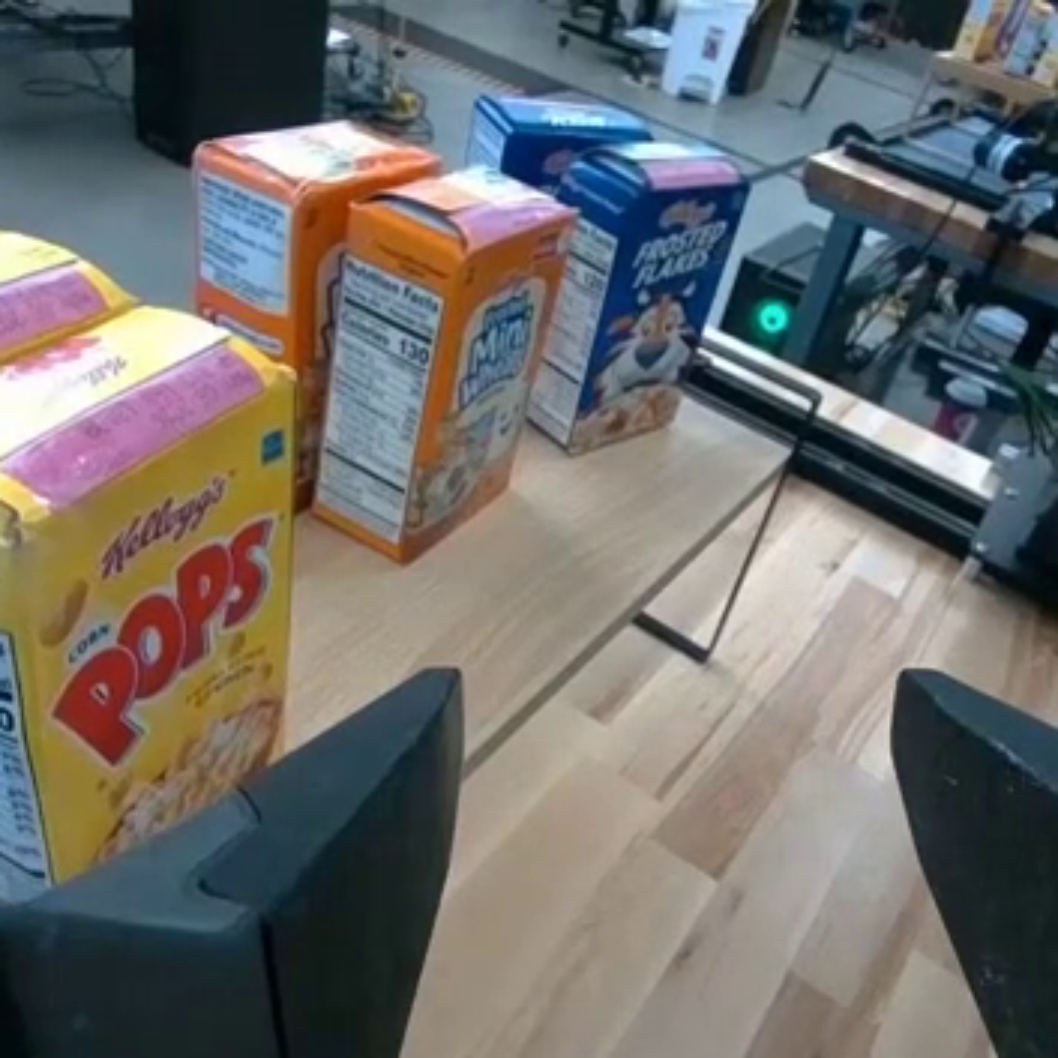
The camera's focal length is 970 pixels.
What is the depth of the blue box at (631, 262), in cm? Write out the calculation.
Actual size: about 13.1 cm
Opposite edges: (574, 452), (667, 145)
Size in pixels = sqrt((667 - 574)^2 + (452 - 145)^2) = 321 px
Depth = focal length * actual size / size in pixels = 970 * 13.1 / 321 = 39.6 cm
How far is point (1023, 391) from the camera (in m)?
2.510
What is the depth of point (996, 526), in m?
0.729
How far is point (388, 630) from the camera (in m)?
0.320
